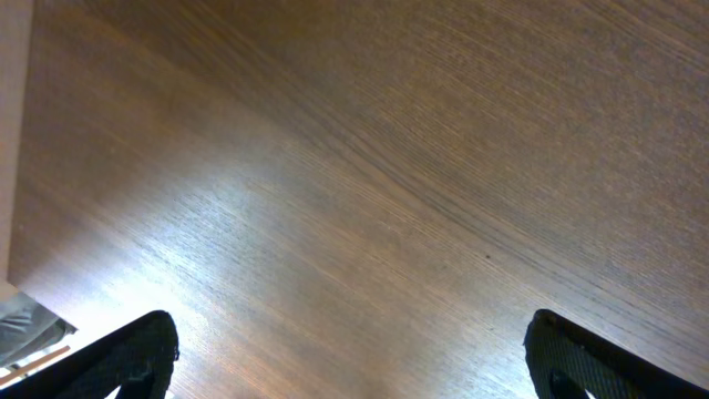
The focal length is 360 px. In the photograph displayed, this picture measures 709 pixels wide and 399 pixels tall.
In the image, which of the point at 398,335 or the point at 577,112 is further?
the point at 398,335

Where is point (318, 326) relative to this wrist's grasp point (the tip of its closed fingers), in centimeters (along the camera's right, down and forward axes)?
(-3.6, 9.1, 26.0)

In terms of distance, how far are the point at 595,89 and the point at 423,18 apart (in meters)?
0.124

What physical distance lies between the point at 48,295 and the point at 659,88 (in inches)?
25.94

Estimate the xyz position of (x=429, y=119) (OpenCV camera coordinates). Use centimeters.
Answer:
(5.5, -6.1, 26.8)

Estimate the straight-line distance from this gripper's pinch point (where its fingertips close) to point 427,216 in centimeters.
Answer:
20.6

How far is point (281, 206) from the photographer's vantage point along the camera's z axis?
1.063ft

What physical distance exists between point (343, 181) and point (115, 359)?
0.780 feet

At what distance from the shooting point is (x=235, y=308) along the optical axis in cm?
37.7

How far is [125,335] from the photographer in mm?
76

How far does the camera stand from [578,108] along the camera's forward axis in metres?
0.241

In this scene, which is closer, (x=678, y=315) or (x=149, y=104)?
(x=678, y=315)

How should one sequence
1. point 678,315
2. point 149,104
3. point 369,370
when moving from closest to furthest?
point 678,315 < point 149,104 < point 369,370

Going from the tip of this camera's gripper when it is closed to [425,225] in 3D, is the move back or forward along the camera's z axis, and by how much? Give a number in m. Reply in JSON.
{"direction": "forward", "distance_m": 0.199}

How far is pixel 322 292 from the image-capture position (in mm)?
341

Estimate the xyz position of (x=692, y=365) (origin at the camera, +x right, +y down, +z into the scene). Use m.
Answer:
(0.258, 0.126, 0.274)

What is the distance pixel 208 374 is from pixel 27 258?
272mm

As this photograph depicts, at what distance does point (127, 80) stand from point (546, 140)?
35.8 cm

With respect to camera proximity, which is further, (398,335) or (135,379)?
(398,335)

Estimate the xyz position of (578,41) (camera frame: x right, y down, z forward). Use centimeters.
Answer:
(14.4, -10.3, 23.0)

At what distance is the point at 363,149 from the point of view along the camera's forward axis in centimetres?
28.8

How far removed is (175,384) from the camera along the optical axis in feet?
1.449

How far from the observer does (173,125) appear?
0.328 metres

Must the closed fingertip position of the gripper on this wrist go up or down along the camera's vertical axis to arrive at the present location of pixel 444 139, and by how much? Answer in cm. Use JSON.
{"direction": "up", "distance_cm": 8.0}

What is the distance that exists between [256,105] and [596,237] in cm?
28.5

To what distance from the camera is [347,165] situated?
11.66 inches

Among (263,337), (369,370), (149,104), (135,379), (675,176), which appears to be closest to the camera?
(135,379)
